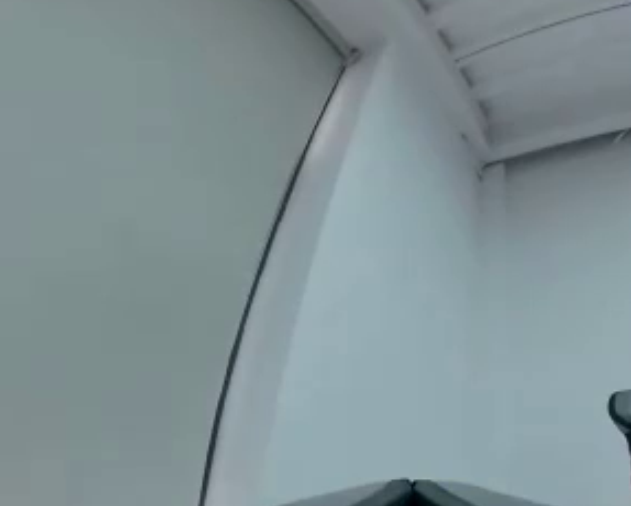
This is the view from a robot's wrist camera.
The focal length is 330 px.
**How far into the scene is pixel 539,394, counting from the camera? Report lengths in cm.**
That's 103.6 cm.

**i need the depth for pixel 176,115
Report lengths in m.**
I'd estimate 0.847 m.

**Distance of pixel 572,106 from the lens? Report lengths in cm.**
139.8 cm, roughly.

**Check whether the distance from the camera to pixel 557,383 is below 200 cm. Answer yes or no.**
Yes

